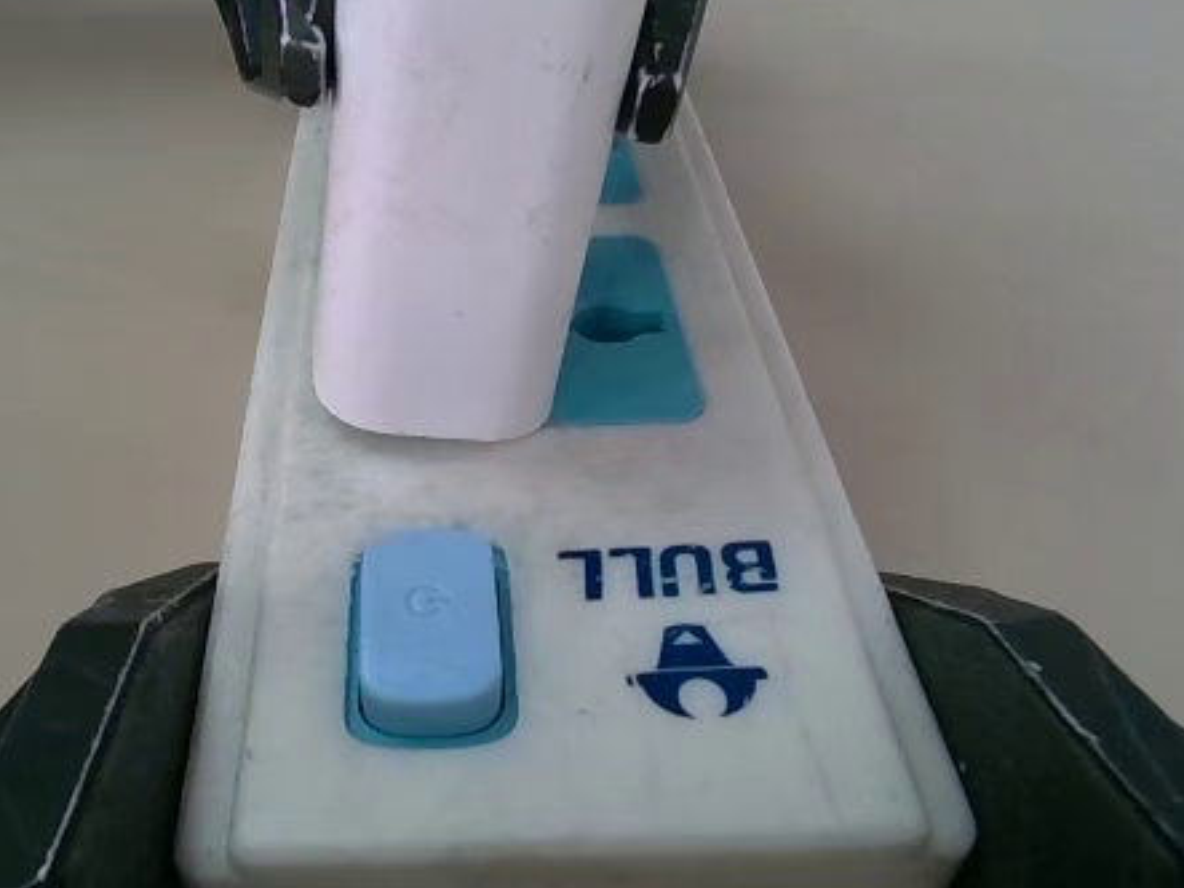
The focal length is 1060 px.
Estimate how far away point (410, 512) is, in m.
0.093
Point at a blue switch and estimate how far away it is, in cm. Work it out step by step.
Position in the image: (428, 635)
Endpoints: (351, 636), (506, 636)
Apparent size = 506 - 351 = 155 px
True size: about 1.2 cm
Distance from the camera = focal length * true size / apparent size = 1060 * 1.2 / 155 = 8.2 cm
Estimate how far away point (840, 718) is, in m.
0.079
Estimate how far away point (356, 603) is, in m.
0.083
